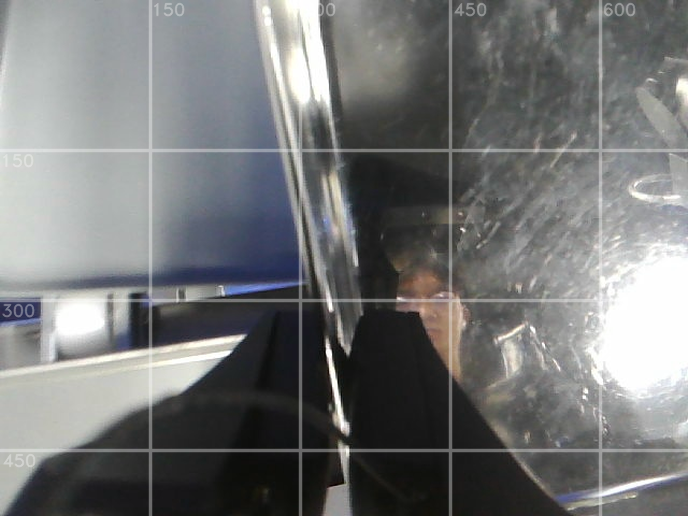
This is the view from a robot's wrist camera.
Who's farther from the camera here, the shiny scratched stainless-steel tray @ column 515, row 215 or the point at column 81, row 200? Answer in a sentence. The point at column 81, row 200 is more distant.
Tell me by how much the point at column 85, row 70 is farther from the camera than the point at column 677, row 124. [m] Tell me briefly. Roughly 0.109 metres farther from the camera.
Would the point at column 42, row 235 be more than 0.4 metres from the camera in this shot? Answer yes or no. No.
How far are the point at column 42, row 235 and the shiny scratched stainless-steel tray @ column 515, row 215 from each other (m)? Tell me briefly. About 0.207 metres, straight-line.
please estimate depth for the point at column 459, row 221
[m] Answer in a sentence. Its depth is about 0.142 metres.
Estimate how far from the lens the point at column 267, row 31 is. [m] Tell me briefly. 0.130 metres, roughly.
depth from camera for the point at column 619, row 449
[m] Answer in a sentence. Its depth is about 0.160 metres.
